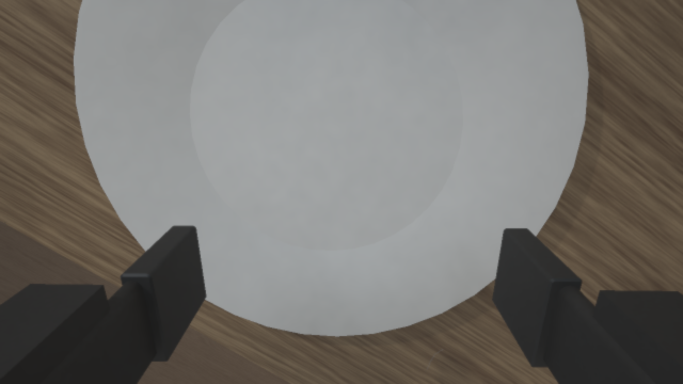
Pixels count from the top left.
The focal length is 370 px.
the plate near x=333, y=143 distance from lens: 192 mm
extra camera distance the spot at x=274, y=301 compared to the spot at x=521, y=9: 61 mm
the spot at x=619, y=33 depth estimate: 169 mm
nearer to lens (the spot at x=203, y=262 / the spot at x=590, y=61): the spot at x=590, y=61
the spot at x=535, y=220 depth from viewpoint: 187 mm
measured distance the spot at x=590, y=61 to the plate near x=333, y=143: 129 mm
